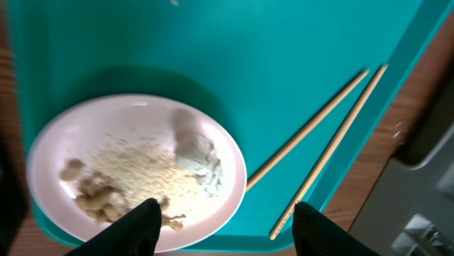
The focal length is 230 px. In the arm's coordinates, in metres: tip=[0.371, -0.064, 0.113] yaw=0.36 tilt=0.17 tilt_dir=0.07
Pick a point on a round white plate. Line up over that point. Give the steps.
Round white plate: at (130, 118)
Going straight down, the gripper lands at: (204, 100)
Offset right in the image ≈ -0.063 m
Offset up in the image ≈ -0.011 m
Image right, in the arm's axes = (cos(yaw), sin(yaw)) = (cos(0.36), sin(0.36)) = (0.936, 0.352)
Image up, in the arm's axes = (-sin(yaw), cos(yaw)) = (-0.352, 0.936)
Move = offset right × image right + offset up × image up = -0.063 × (0.936, 0.352) + (-0.011) × (-0.352, 0.936) = (-0.055, -0.032) m
New position = tip + move = (0.371, -0.064) + (-0.055, -0.032) = (0.316, -0.096) m
Distance to move = √((-0.055)² + (-0.032)²) = 0.064 m
Lined up before the move (within 0.02 m)? 0.064 ≥ 0.02, so no
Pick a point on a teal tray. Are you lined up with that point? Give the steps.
Teal tray: at (252, 59)
Going straight down, the gripper lands at: (204, 100)
Offset right in the image ≈ 0.041 m
Offset up in the image ≈ 0.034 m
Image right, in the arm's axes = (cos(yaw), sin(yaw)) = (cos(0.36), sin(0.36)) = (0.936, 0.352)
Image up, in the arm's axes = (-sin(yaw), cos(yaw)) = (-0.352, 0.936)
Move = offset right × image right + offset up × image up = 0.041 × (0.936, 0.352) + 0.034 × (-0.352, 0.936) = (0.026, 0.046) m
New position = tip + move = (0.371, -0.064) + (0.026, 0.046) = (0.397, -0.018) m
Distance to move = √(0.026² + 0.046²) = 0.053 m
Lined up (within 0.02 m)? 0.053 ≥ 0.02, so no
